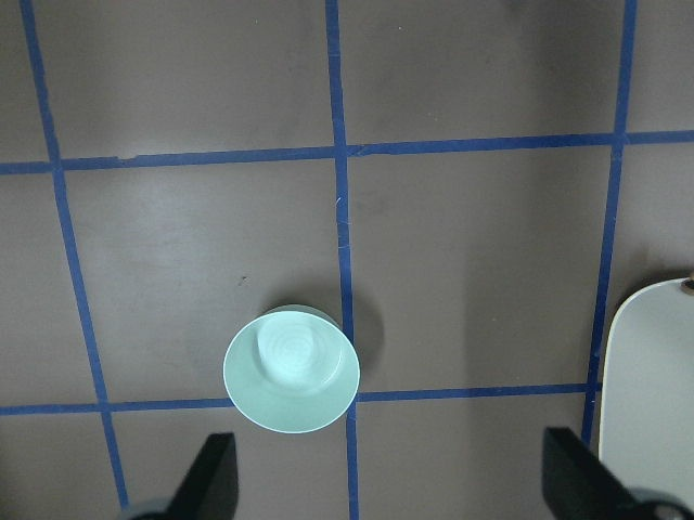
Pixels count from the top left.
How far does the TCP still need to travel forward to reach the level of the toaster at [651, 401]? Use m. 0.322m.
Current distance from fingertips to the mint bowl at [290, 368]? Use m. 0.339m.
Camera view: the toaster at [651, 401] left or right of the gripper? Right.
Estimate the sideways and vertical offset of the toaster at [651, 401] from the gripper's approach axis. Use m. 0.283m to the right, 0.117m down.
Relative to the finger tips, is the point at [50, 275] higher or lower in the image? Higher.
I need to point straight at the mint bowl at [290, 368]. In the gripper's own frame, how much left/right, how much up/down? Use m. 0.070m to the left, 0.084m down.
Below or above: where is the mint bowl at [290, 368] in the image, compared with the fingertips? Above.
